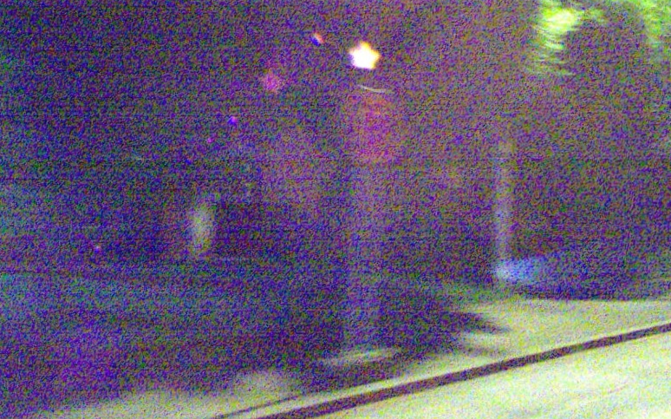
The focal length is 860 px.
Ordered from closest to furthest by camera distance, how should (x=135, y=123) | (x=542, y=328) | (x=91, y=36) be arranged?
(x=91, y=36)
(x=135, y=123)
(x=542, y=328)

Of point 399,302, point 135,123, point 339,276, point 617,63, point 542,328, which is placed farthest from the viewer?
point 617,63

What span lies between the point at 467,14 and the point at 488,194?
638 centimetres

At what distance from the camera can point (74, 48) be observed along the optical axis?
24.7ft

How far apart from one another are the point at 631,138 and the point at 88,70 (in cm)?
1389

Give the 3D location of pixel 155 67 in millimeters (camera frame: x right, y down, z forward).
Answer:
(-1678, -1291, 7935)

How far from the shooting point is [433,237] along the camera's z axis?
77.6 feet

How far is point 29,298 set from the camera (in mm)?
9915

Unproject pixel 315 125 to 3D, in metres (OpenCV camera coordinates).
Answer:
(-0.29, -1.09, 11.83)

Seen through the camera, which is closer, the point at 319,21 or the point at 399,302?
the point at 319,21

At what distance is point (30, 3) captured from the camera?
23.0ft

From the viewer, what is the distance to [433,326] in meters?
11.2

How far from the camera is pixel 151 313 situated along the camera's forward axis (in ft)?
33.4

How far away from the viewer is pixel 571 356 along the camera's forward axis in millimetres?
10059

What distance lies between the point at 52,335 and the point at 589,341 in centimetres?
618

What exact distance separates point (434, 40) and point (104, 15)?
5531mm

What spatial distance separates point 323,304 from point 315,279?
6.23 feet

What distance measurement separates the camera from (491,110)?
12.6 m

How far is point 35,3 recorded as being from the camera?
277 inches

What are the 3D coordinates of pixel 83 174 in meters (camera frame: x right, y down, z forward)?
(-2.47, -0.33, 8.24)

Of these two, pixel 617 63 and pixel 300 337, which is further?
pixel 617 63

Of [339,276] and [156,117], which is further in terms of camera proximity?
[339,276]

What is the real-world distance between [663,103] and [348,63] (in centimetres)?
992
